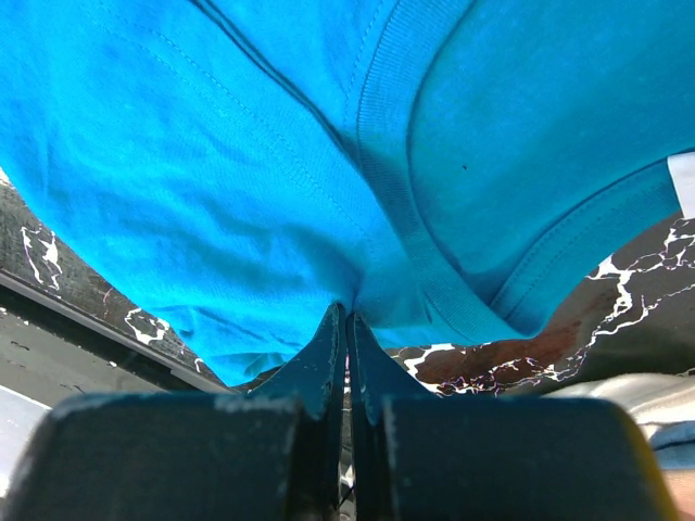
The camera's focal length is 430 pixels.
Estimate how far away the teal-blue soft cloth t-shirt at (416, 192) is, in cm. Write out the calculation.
Physical span ≈ 22.4 cm
Opposite edges: (20, 192), (673, 192)
Span in pixels = 673 − 20 = 653 px
Distance from the camera = focal length × physical span ÷ span in pixels = 430 × 22.4 ÷ 653 = 14.8 cm
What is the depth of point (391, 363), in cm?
9.6
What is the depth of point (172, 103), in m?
0.138
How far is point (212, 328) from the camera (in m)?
0.186
